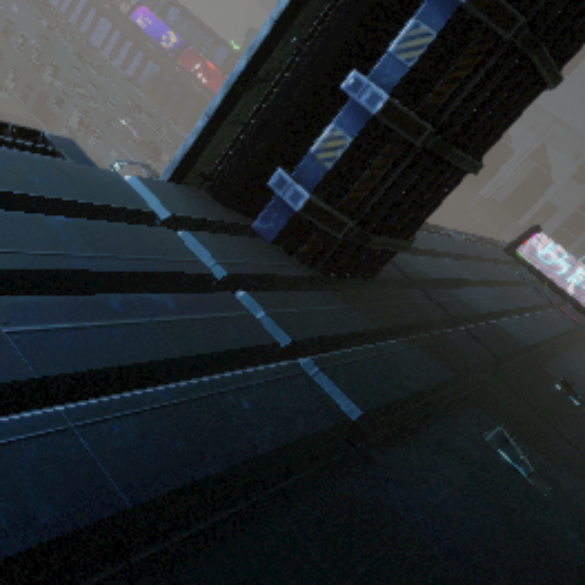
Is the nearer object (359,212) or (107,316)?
(107,316)

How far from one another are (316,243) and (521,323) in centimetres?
841

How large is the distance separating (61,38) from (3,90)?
1552cm

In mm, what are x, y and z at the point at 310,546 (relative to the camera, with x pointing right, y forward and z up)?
(84, 4806, -1679)

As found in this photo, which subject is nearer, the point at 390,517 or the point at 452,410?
the point at 390,517

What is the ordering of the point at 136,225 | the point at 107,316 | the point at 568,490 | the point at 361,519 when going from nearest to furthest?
the point at 107,316 < the point at 361,519 < the point at 136,225 < the point at 568,490

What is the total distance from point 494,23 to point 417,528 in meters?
5.07

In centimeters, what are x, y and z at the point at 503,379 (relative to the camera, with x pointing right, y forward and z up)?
(317, 1200, -136)

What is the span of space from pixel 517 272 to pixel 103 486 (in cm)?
2000

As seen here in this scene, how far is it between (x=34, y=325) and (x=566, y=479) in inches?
307

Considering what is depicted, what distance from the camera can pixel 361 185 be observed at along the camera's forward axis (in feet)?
27.9

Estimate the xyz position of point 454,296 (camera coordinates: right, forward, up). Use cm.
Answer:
(278, 1365, -8)

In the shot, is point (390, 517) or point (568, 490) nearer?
point (390, 517)

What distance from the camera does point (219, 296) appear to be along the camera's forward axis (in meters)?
6.53

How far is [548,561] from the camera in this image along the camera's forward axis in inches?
287

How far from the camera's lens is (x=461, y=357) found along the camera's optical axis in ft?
34.4

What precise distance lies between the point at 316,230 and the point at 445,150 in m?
1.67

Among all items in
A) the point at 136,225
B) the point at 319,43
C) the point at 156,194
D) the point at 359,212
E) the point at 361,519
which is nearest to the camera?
the point at 361,519

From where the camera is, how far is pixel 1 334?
12.9 ft

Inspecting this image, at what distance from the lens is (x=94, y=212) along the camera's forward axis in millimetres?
6325

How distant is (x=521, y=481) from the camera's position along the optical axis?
8639mm

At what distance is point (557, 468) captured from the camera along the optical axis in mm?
9977

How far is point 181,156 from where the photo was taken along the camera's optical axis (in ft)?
27.6
